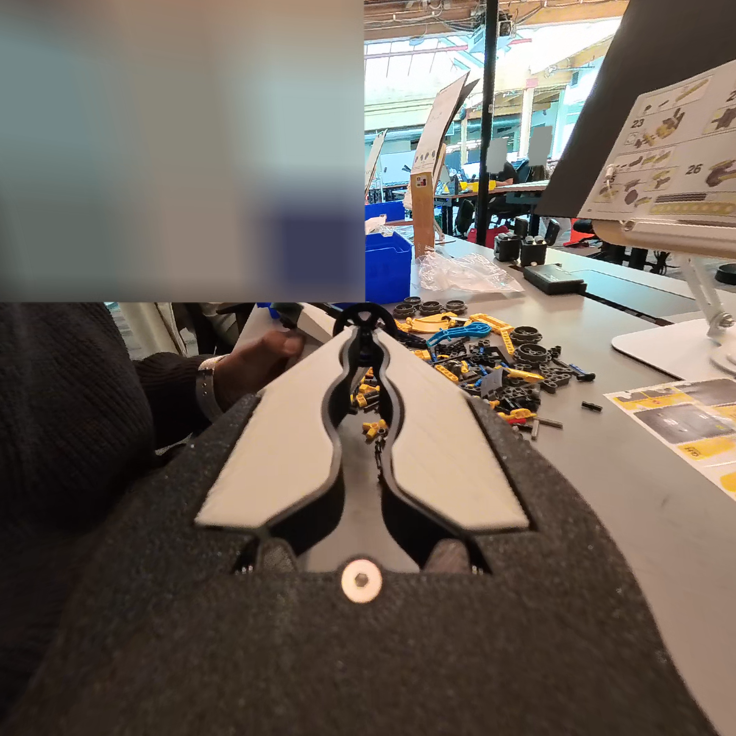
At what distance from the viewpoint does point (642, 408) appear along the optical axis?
1.004 feet

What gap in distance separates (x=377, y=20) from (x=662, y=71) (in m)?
6.446

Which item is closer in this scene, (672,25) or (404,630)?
(404,630)

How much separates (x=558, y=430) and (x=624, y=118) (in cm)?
35.6

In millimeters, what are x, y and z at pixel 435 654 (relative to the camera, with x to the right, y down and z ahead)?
(9, 37, 45)

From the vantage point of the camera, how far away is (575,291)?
1.910 feet

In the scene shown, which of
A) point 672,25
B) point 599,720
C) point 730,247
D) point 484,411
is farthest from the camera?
point 672,25

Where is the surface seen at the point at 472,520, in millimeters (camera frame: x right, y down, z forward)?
(20, 29, 65)

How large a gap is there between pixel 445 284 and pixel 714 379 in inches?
14.40

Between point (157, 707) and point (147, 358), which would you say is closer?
point (157, 707)

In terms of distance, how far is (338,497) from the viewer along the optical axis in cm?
7.4

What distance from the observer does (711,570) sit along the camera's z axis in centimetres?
18.6

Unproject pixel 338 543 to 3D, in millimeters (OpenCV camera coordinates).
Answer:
(-19, 115, 226)

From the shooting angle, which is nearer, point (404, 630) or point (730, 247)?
point (404, 630)

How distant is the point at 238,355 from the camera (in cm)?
34.2

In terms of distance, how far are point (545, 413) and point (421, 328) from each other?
231mm

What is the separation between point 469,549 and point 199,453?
0.199 feet

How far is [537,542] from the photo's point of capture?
61 mm

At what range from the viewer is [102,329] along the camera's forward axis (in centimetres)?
27.4

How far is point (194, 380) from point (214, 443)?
33.7 cm

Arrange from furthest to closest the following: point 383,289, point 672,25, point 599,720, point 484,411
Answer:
point 383,289 > point 672,25 > point 484,411 > point 599,720

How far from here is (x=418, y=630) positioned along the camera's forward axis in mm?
47

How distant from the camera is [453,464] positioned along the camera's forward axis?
7.6 cm
